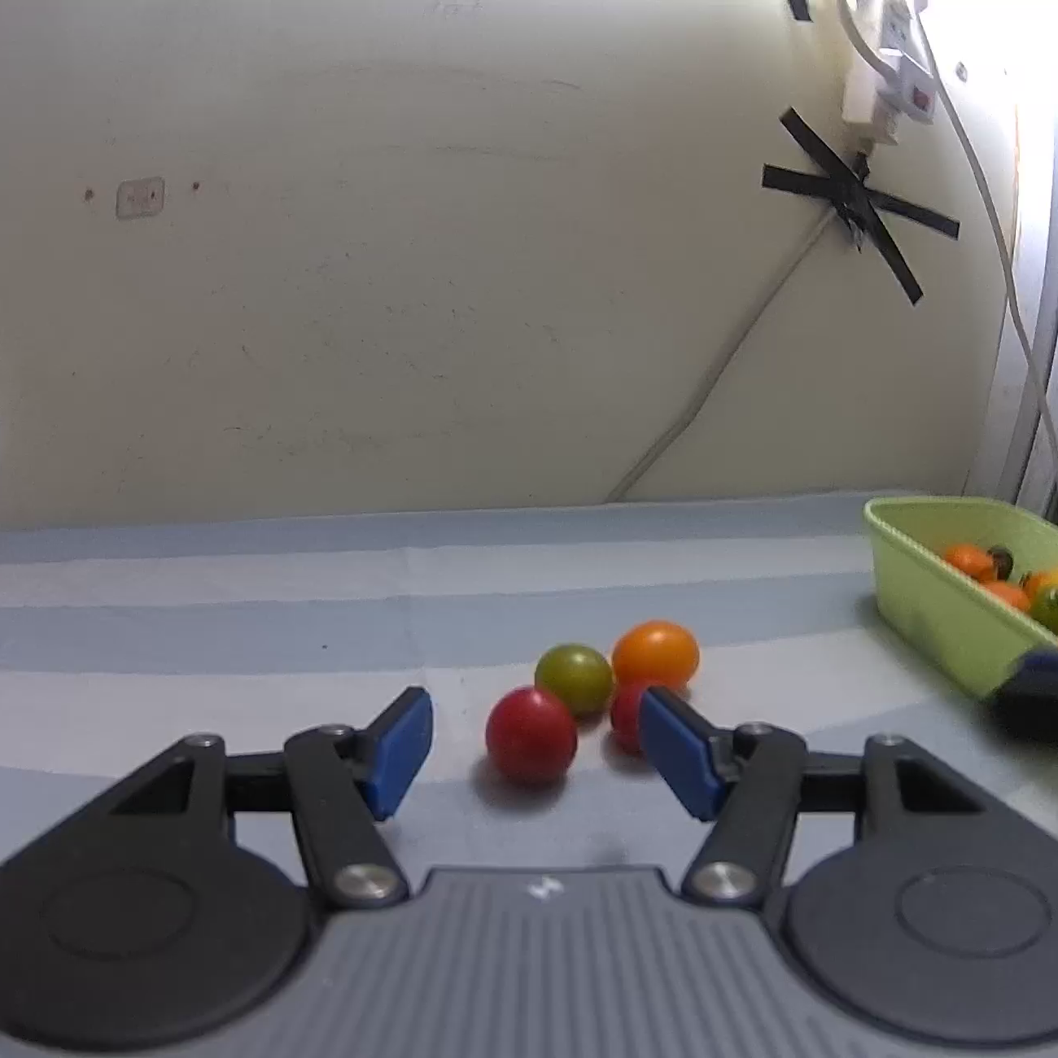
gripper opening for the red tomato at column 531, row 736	28 mm
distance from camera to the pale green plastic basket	217 mm
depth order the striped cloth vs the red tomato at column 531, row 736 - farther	the striped cloth
